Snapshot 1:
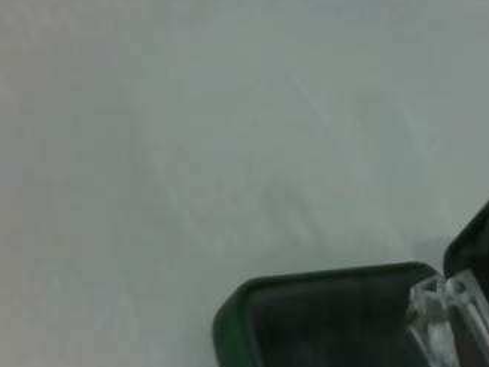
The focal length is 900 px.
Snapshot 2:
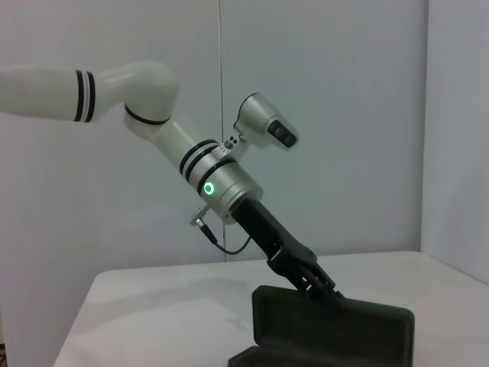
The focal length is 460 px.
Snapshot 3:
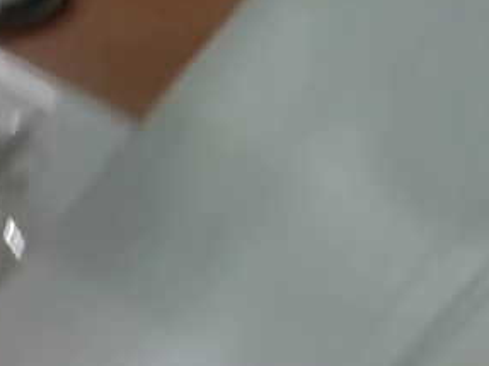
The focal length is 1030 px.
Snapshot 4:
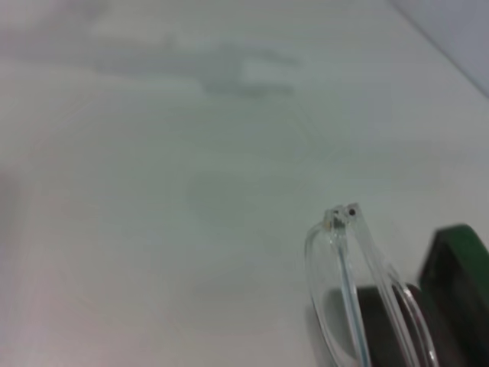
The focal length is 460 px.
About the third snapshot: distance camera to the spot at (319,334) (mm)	286
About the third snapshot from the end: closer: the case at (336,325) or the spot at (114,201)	case at (336,325)
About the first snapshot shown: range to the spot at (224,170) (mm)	236
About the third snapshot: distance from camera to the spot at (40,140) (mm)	336
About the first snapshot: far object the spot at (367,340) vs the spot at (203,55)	spot at (203,55)
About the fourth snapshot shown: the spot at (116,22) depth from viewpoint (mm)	488
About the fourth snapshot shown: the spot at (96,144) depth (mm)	350
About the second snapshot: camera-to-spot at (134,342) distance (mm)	534
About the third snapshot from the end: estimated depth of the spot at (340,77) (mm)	807
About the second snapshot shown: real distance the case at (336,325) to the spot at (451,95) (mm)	491
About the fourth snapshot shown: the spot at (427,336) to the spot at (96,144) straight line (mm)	258
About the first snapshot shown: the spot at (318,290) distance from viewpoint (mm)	198
